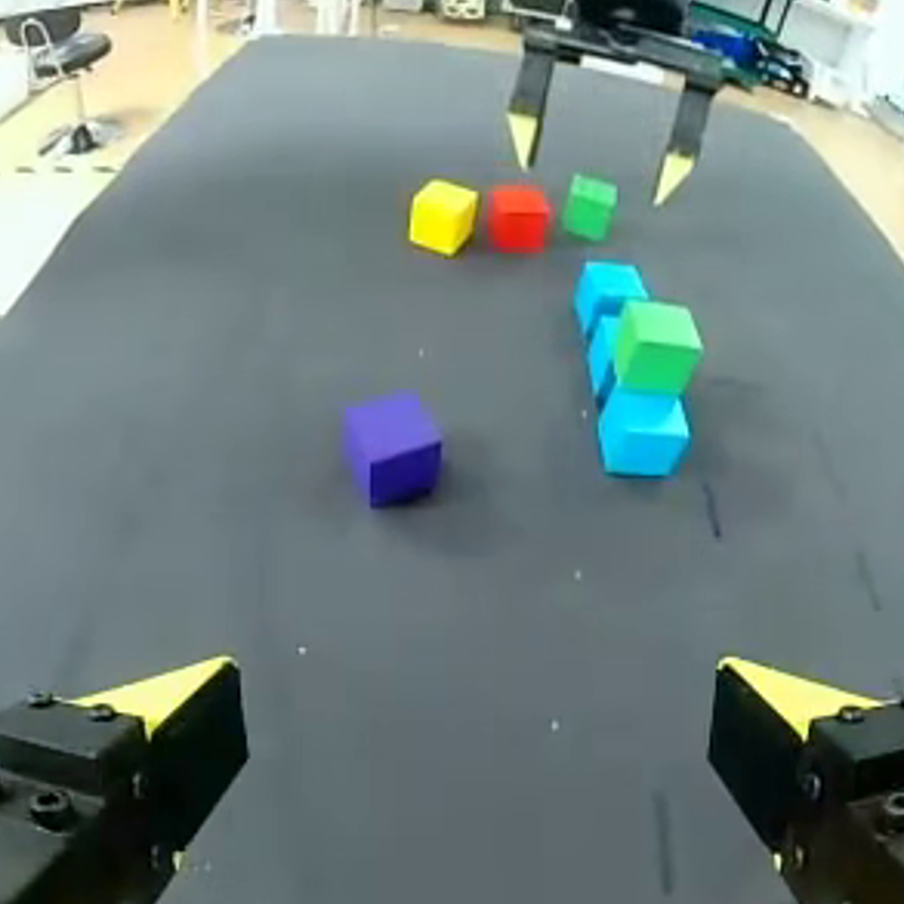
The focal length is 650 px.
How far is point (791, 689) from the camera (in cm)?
8.4
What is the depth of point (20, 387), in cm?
26.2
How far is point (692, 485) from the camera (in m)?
0.298
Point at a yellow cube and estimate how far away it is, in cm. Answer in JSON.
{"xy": [442, 208], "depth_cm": 35.9}
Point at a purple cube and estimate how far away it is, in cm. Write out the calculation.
Pixel: (390, 433)
Opposite edges: (377, 398), (410, 498)
Span in pixels = √((410 − 377)² + (498 − 398)²) = 105 px
True span ≈ 4.2 cm
Distance = focal length × true span ÷ span in pixels = 650 × 4.2 ÷ 105 = 26.0 cm
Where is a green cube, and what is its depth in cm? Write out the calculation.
Pixel: (655, 356)
Opposite edges: (652, 390), (665, 304)
Span in pixels = √((665 − 652)² + (390 − 304)²) = 87 px
True span ≈ 3.9 cm
Distance = focal length × true span ÷ span in pixels = 650 × 3.9 ÷ 87 = 29.1 cm
